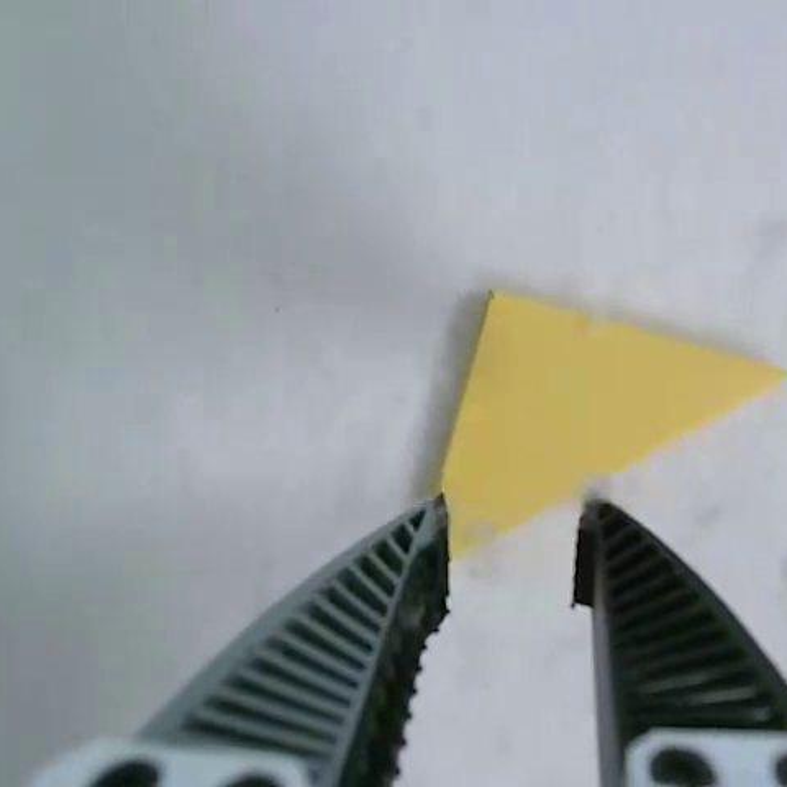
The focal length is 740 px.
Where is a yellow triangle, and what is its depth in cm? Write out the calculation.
Pixel: (574, 394)
Edges: (531, 301), (621, 468)
Size in pixels = √((621 - 531)² + (468 - 301)²) = 190 px
Physical size ≈ 4.5 cm
Distance from the camera = focal length · physical size / size in pixels = 740 · 4.5 / 190 = 17.5 cm
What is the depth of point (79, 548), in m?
0.18
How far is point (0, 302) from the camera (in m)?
0.17
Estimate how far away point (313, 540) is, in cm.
18.0
